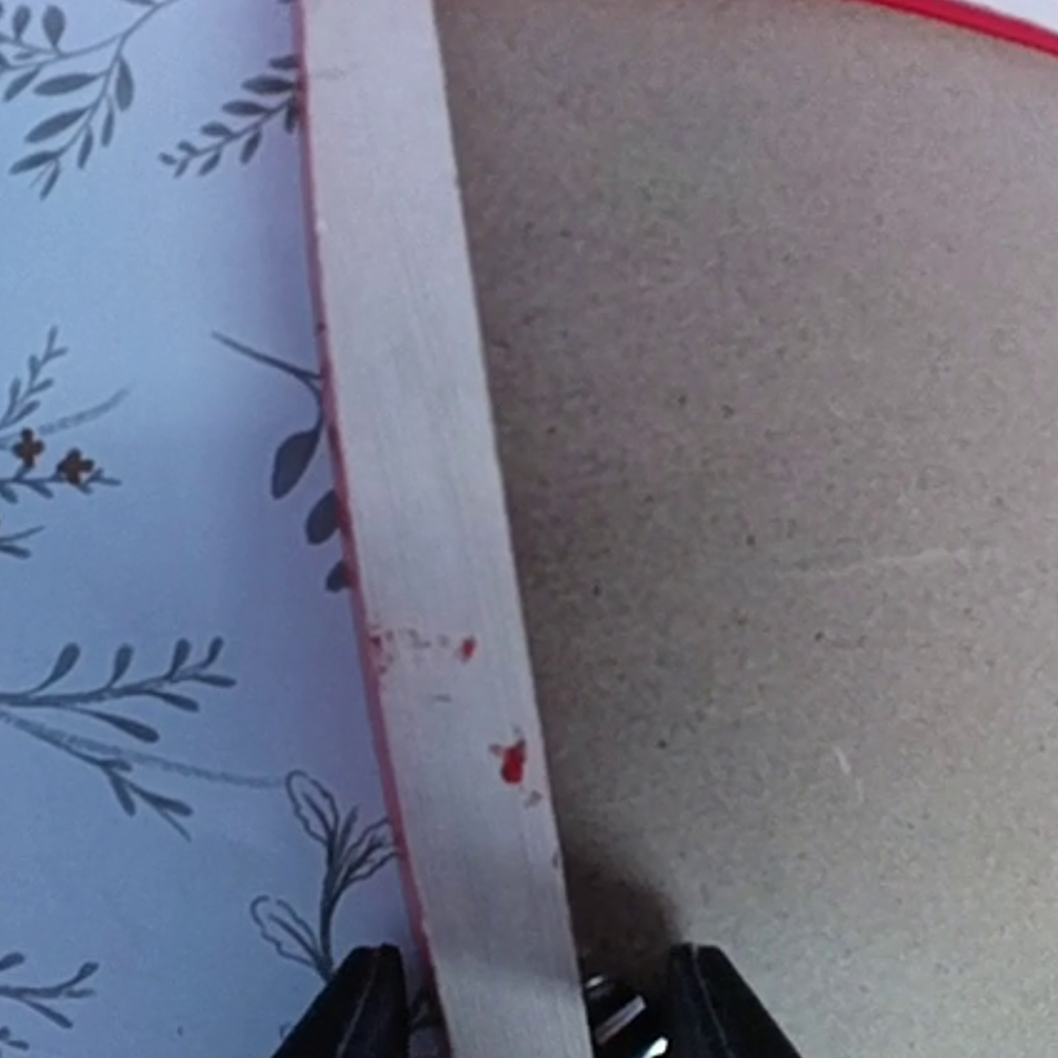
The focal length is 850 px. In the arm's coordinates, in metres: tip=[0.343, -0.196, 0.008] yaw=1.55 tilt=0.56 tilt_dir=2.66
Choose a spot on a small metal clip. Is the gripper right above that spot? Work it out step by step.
Small metal clip: pixel (626, 1026)
Spot straight below the gripper: (536, 985)
Error right in the image ≈ 0.014 m
Error up in the image ≈ -0.011 m
Image right, in the arm's axes = (cos(yaw), sin(yaw)) = (cos(1.55), sin(1.55)) = (0.021, 1.000)
Image up, in the arm's axes = (-sin(yaw), cos(yaw)) = (-1.000, 0.021)
Move = error right * image right + error up * image up = 0.014 * (0.021, 1.000) + (-0.011) * (-1.000, 0.021) = (0.011, 0.014) m
Target = tip + move = (0.343, -0.196) + (0.011, 0.014) = (0.354, -0.182) m
Length of the move = sqrt(0.011^2 + 0.014^2) = 0.018 m
Lined up (within 0.02 m)? 0.018 < 0.02, so yes
